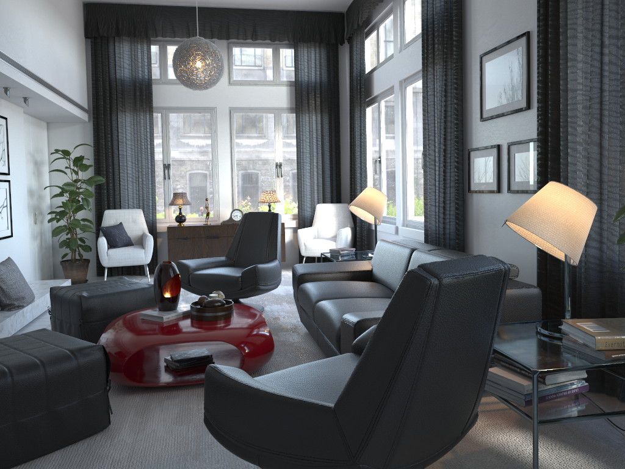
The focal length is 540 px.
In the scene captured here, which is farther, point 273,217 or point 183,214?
point 183,214

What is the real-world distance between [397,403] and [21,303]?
146 inches

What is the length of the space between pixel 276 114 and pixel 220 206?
4.60 feet

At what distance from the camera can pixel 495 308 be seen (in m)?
1.50

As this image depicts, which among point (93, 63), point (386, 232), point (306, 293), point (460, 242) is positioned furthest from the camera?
point (93, 63)

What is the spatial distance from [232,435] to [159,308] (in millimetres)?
1605

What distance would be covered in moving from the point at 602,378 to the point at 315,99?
17.9 ft

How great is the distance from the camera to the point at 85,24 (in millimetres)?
6550

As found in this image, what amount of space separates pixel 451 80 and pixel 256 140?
340 cm

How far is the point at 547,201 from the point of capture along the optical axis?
2.11 meters

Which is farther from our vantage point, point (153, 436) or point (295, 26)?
point (295, 26)

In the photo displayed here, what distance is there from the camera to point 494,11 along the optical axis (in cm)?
363

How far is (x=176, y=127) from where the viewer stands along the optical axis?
6.84 m

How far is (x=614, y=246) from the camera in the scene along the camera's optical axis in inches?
97.9

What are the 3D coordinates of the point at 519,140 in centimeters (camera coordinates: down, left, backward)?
(-46, -130, -339)

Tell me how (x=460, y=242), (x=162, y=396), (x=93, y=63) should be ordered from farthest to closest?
1. (x=93, y=63)
2. (x=460, y=242)
3. (x=162, y=396)

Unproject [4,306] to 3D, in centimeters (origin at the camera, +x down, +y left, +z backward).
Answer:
(71, 234, -410)

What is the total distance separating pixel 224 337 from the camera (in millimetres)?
2767

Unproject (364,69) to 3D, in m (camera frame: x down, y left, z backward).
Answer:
(-1.68, -0.61, -6.33)

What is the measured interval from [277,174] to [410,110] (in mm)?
2251

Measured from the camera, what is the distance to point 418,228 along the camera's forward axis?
17.0 ft

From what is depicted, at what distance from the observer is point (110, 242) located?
611 centimetres

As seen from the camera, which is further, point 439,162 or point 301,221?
point 301,221
